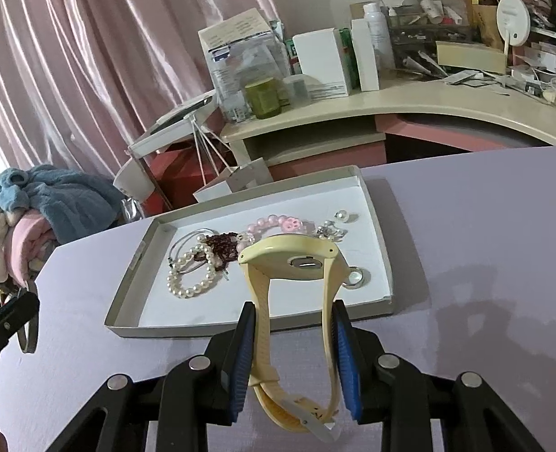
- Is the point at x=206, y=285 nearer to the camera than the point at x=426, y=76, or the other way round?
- The point at x=206, y=285.
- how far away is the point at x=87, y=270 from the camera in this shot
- The depth is 16.3 inches.
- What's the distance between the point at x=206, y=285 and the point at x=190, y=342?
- 2.6 inches
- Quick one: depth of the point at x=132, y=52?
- About 31.6 inches.
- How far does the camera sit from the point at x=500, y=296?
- Maybe 6.6 inches.
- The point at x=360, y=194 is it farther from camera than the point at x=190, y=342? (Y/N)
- Y
